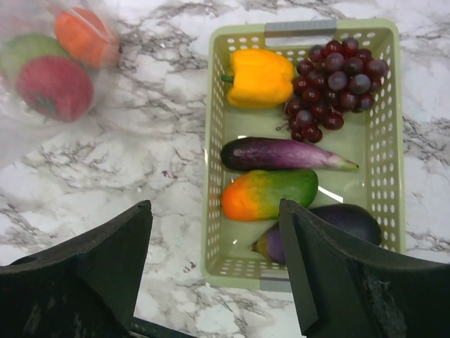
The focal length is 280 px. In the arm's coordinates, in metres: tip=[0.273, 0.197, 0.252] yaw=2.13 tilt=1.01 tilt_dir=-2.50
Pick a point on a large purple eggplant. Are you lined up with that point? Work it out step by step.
Large purple eggplant: at (246, 154)
Spot straight below the gripper: (244, 207)
Error right in the image: about 0.003 m
Error up in the image: about 0.065 m
Image right, in the arm's axes = (cos(yaw), sin(yaw)) = (cos(2.13), sin(2.13)) = (-0.531, 0.848)
Image up, in the arm's axes = (-sin(yaw), cos(yaw)) = (-0.848, -0.531)
Move = error right * image right + error up * image up = 0.003 * (-0.531, 0.848) + 0.065 * (-0.848, -0.531) = (-0.057, -0.032) m
New position = tip + move = (0.273, 0.197) + (-0.057, -0.032) = (0.216, 0.165) m
Length of the move = sqrt((-0.057)^2 + (-0.032)^2) = 0.065 m
Lined up (within 0.02 m)? 0.065 >= 0.02, so no
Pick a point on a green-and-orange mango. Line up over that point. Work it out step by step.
Green-and-orange mango: at (250, 200)
Spot straight below the gripper: (244, 207)
Error right in the image: about 0.008 m
Error up in the image: about 0.008 m
Image right, in the arm's axes = (cos(yaw), sin(yaw)) = (cos(2.13), sin(2.13)) = (-0.531, 0.848)
Image up, in the arm's axes = (-sin(yaw), cos(yaw)) = (-0.848, -0.531)
Move = error right * image right + error up * image up = 0.008 * (-0.531, 0.848) + 0.008 * (-0.848, -0.531) = (-0.011, 0.003) m
New position = tip + move = (0.273, 0.197) + (-0.011, 0.003) = (0.262, 0.200) m
Length of the move = sqrt((-0.011)^2 + 0.003^2) = 0.011 m
Lined up before moving (within 0.02 m)? 0.011 < 0.02, so yes
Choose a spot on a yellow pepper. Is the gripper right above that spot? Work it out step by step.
Yellow pepper: at (263, 75)
Spot straight below the gripper: (244, 207)
Error right in the image: about 0.028 m
Error up in the image: about 0.155 m
Image right, in the arm's axes = (cos(yaw), sin(yaw)) = (cos(2.13), sin(2.13)) = (-0.531, 0.848)
Image up, in the arm's axes = (-sin(yaw), cos(yaw)) = (-0.848, -0.531)
Move = error right * image right + error up * image up = 0.028 * (-0.531, 0.848) + 0.155 * (-0.848, -0.531) = (-0.146, -0.059) m
New position = tip + move = (0.273, 0.197) + (-0.146, -0.059) = (0.127, 0.138) m
Length of the move = sqrt((-0.146)^2 + (-0.059)^2) = 0.157 m
Lined up (within 0.02 m)? 0.157 >= 0.02, so no
